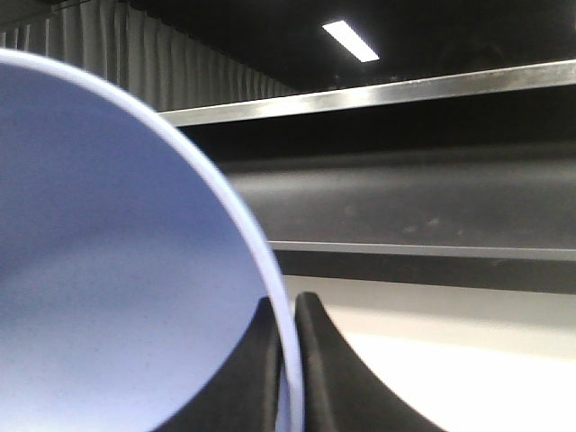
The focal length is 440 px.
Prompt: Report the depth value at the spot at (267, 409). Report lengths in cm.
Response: 6.6 cm

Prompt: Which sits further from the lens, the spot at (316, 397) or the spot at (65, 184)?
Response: The spot at (65, 184)

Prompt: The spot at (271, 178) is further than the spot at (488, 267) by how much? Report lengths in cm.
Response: 10.7 cm

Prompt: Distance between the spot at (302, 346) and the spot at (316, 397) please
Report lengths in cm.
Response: 1.8 cm

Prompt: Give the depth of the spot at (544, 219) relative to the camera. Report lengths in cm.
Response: 29.9 cm

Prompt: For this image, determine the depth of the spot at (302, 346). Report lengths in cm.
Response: 8.8 cm

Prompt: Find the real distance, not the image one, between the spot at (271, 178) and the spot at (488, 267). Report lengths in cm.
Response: 19.1 cm

